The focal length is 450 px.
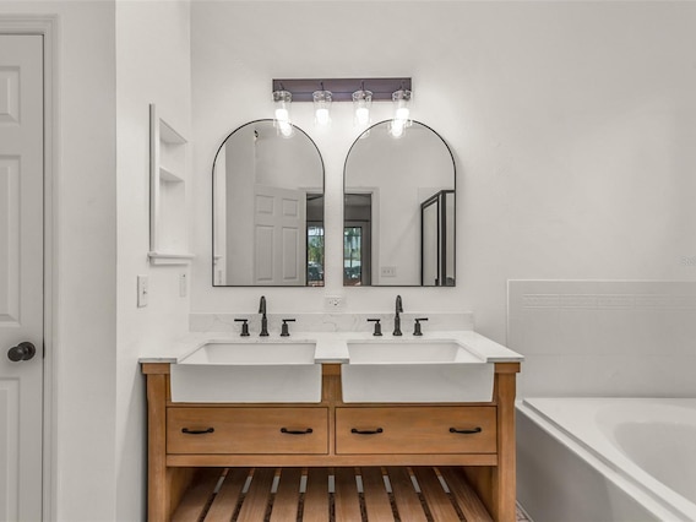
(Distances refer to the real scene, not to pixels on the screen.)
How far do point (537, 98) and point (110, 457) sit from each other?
8.05 feet

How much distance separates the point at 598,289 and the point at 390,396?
1312mm

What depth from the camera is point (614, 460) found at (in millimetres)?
1584

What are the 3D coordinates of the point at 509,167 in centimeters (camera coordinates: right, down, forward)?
(83, -48, 232)

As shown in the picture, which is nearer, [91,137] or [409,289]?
[91,137]

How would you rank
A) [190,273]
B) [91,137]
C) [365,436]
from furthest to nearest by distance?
[190,273]
[365,436]
[91,137]

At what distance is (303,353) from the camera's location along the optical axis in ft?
6.78

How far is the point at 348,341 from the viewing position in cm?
205

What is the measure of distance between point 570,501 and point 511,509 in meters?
0.24

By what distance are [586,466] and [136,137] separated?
2025 millimetres

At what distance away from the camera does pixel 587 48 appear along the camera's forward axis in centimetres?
232

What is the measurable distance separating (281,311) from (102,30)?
4.64ft

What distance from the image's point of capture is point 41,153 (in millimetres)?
1439

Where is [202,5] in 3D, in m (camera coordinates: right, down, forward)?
(-0.75, -1.33, 2.28)

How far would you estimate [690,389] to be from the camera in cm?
228

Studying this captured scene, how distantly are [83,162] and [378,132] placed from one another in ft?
4.54

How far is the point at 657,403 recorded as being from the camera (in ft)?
7.10

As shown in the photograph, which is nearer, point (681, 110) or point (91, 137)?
point (91, 137)

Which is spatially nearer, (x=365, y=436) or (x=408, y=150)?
(x=365, y=436)

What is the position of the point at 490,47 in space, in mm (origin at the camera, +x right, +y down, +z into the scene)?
(734, -1103, 2325)

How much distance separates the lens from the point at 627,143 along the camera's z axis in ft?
7.59

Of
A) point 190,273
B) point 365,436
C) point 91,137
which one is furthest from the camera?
point 190,273

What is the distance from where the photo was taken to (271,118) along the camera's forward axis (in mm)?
2303
